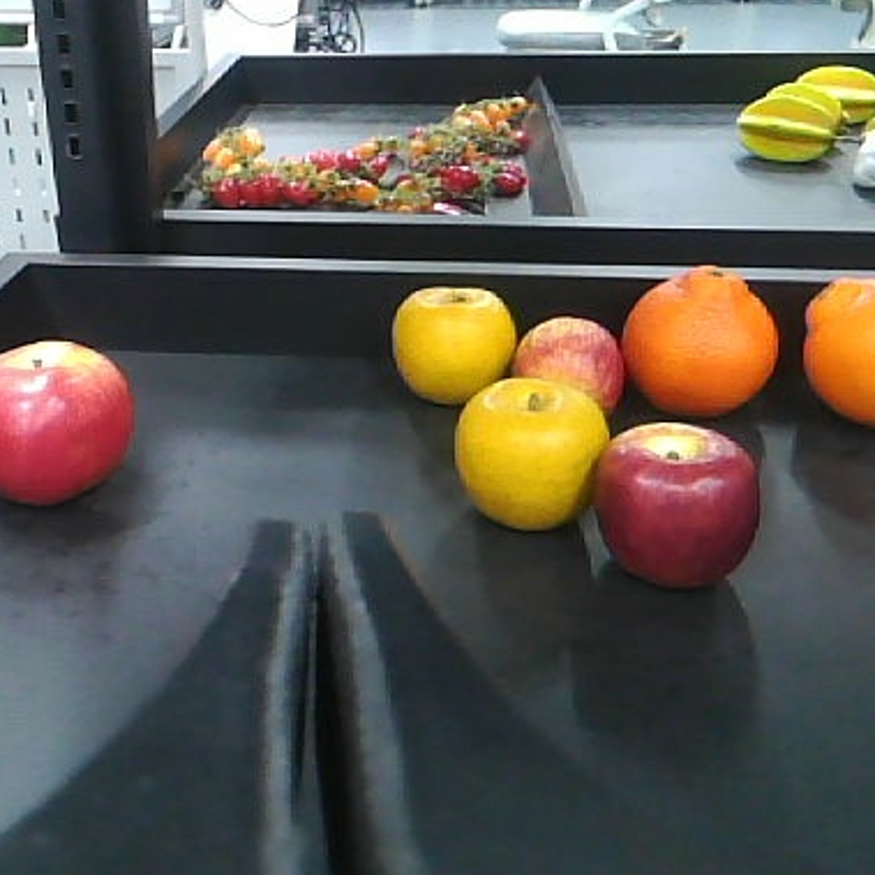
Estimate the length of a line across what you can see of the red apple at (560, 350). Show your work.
Physical size: about 6.8 cm
Endpoints: (524, 336), (625, 376)
Apparent size = sqrt((625 - 524)^2 + (376 - 336)^2) = 109 px
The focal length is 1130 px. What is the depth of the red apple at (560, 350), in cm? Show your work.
Depth = focal length * physical size / apparent size = 1130 * 6.8 / 109 = 70.5 cm
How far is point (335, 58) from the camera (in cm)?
157.4
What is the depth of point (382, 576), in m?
0.102
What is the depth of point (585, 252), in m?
0.904
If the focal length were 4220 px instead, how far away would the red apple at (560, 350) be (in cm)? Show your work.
Depth = focal length * physical size / apparent size = 4220 * 6.8 / 109 = 263.3 cm
